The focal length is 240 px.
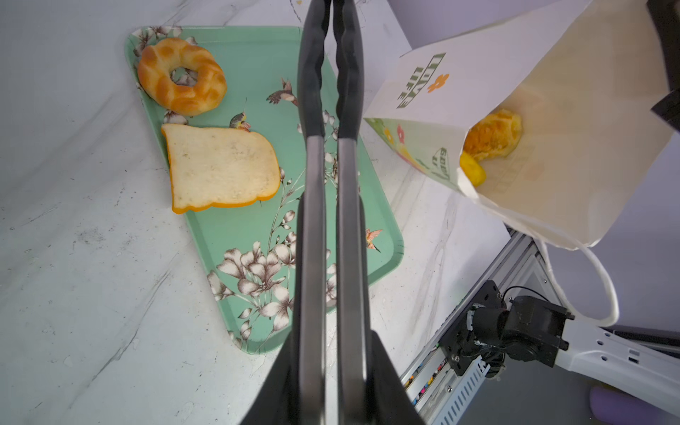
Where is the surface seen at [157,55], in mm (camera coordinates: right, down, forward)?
(-235, -192, 319)

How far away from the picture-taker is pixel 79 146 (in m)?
0.288

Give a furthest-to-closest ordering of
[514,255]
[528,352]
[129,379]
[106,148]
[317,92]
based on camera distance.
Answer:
[514,255], [528,352], [106,148], [129,379], [317,92]

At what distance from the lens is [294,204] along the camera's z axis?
0.380 metres

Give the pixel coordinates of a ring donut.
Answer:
[182,83]

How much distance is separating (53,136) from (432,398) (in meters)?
0.647

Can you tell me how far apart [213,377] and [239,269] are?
12.2cm

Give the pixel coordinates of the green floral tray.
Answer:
(239, 47)

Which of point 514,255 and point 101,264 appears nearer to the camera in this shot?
point 101,264

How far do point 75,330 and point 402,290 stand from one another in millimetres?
440

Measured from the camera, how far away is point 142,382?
0.267 metres

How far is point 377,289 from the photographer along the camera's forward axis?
1.358 ft

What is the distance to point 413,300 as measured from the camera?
44.1 centimetres

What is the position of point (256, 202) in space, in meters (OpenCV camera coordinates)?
(-0.115, -0.009, 0.356)

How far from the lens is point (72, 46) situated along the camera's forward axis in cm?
30.5

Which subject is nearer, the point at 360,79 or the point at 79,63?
the point at 360,79

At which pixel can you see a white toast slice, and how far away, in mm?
(221, 167), 326 mm

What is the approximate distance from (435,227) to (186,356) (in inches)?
18.27

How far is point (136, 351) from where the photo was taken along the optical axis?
27.1cm

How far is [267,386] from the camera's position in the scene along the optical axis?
0.068m
